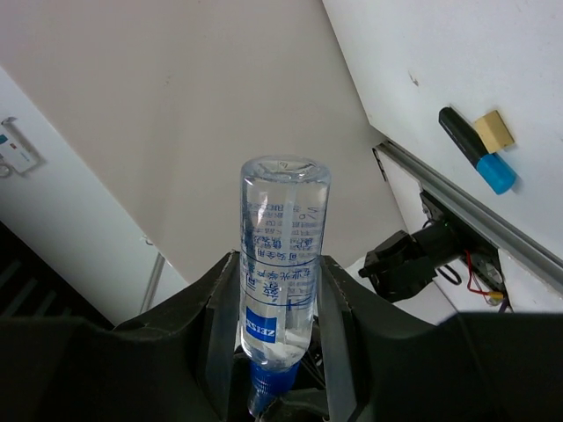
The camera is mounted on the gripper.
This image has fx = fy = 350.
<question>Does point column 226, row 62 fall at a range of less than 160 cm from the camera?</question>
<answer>Yes.</answer>
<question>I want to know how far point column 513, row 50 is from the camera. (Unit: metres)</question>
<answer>Its depth is about 0.235 m.</answer>
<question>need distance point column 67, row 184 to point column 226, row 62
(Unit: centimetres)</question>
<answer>Just about 149.5 cm.</answer>
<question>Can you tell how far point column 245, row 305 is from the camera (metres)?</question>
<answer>Maybe 0.140 m.</answer>
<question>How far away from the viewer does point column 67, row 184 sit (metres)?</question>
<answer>Roughly 1.764 m.</answer>
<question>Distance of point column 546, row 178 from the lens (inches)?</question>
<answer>Depth: 10.5 in.</answer>
